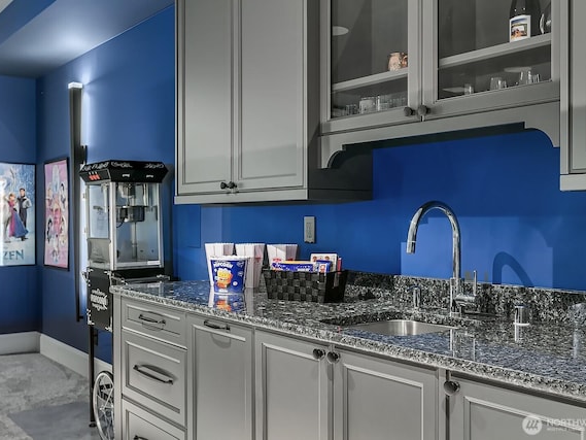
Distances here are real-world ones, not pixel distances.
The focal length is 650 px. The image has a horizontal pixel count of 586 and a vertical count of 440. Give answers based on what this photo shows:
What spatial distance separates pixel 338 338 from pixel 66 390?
11.7ft

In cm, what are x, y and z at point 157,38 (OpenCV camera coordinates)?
(-90, -120, 428)

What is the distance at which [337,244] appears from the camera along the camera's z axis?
299 centimetres

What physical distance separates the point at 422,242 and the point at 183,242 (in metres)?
1.95

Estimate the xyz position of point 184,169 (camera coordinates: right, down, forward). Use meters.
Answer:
(-0.56, -0.26, 3.34)

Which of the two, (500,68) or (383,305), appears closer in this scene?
(500,68)

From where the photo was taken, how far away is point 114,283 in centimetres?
384

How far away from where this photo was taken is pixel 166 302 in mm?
2818

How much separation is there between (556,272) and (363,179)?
921mm

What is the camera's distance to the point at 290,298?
2.66 meters

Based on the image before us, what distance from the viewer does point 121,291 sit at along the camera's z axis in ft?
10.6

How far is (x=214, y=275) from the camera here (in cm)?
306

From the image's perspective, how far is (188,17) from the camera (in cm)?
325

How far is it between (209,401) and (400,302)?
2.81 feet

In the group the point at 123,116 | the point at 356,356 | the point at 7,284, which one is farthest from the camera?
the point at 7,284

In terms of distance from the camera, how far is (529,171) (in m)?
2.21

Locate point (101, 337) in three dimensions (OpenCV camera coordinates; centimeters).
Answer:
(-144, 88, 488)

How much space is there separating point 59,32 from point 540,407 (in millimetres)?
4293

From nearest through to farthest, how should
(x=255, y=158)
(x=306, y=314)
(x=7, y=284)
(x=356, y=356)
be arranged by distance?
(x=356, y=356), (x=306, y=314), (x=255, y=158), (x=7, y=284)

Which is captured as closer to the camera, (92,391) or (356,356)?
(356,356)

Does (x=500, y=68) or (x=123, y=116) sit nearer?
(x=500, y=68)

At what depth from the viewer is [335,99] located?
253cm

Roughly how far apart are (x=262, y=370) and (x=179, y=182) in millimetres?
1404
